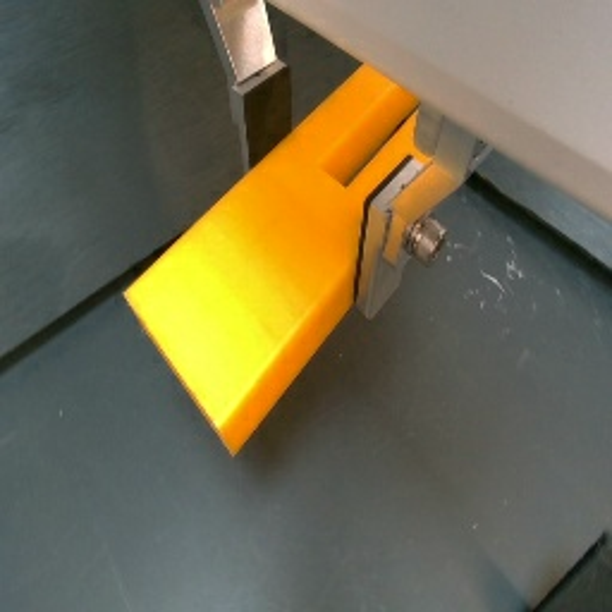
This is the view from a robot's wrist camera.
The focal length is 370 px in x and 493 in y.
(1) Say whether the spot at <500, 364> is located less than 20 inches from the camera that shot this. Yes or no?
Solution: Yes
(2) Say whether the spot at <347, 103> is located less than 10 inches from the camera that shot this. Yes or no?
Solution: Yes
(3) Say whether the spot at <49, 448> is located less than 10 inches from the camera that shot this. Yes or no?
Solution: Yes
(4) Say whether the spot at <22, 448> is located less than 9 inches from the camera that shot this. Yes or no?
Solution: Yes
